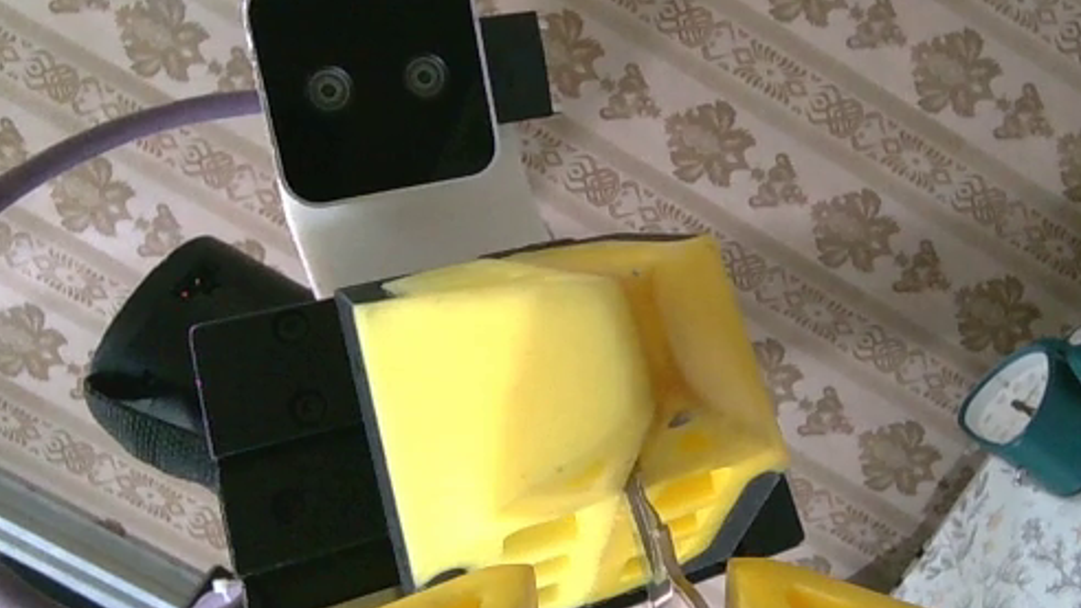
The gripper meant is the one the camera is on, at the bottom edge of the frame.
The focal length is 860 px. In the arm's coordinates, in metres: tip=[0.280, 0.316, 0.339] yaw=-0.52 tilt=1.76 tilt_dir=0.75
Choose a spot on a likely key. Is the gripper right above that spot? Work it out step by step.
Likely key: pixel (649, 543)
Spot straight below the gripper: (632, 602)
Gap right in the image ≈ 0.008 m
Gap up in the image ≈ -0.001 m
Image right, in the arm's axes = (cos(yaw), sin(yaw)) = (cos(-0.52), sin(-0.52)) = (0.868, -0.497)
Image up, in the arm's axes = (-sin(yaw), cos(yaw)) = (0.497, 0.868)
Move = gap right × image right + gap up × image up = 0.008 × (0.868, -0.497) + (-0.001) × (0.497, 0.868) = (0.006, -0.005) m
Goal = tip + move = (0.280, 0.316) + (0.006, -0.005) = (0.286, 0.311) m
Distance to move = √(0.006² + (-0.005)²) = 0.008 m
Lined up (within 0.02 m)? 0.008 < 0.02, so yes
